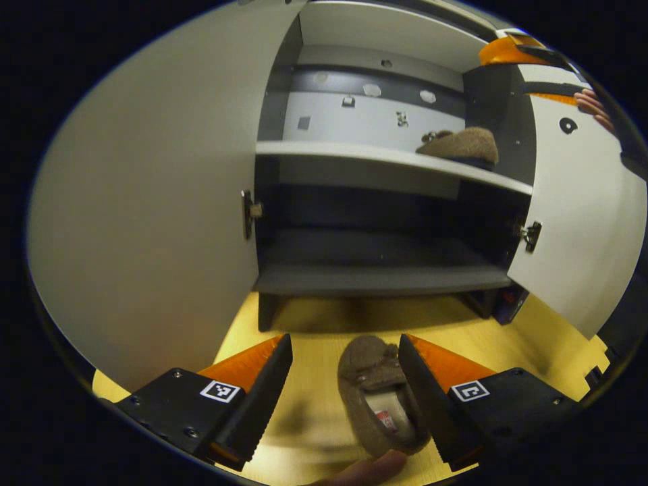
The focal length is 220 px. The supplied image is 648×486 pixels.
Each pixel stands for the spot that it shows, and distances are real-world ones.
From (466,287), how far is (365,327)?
0.585ft

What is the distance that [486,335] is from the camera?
0.276 m

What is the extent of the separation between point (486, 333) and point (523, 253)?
7.19 inches

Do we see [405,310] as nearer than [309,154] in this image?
No

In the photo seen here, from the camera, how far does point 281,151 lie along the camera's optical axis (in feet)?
0.723

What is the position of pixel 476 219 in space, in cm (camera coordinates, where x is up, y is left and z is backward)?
(6.6, -36.8, -42.4)

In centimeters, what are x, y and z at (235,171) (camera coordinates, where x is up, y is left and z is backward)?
(7.7, 8.6, -18.4)

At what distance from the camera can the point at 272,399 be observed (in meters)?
0.087

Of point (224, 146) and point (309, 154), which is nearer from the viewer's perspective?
point (224, 146)

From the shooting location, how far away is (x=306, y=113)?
0.429 metres

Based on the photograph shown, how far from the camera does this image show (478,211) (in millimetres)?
417

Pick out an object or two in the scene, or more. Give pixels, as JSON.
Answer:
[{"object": "brown fuzzy slipper", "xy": [379, 398]}]

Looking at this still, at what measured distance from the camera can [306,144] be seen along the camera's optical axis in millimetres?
220

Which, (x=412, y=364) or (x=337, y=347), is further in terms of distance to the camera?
(x=337, y=347)

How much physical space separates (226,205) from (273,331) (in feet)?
0.778

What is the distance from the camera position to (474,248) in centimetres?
42.6

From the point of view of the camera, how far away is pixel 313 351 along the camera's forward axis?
0.910 ft

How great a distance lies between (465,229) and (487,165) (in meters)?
0.281
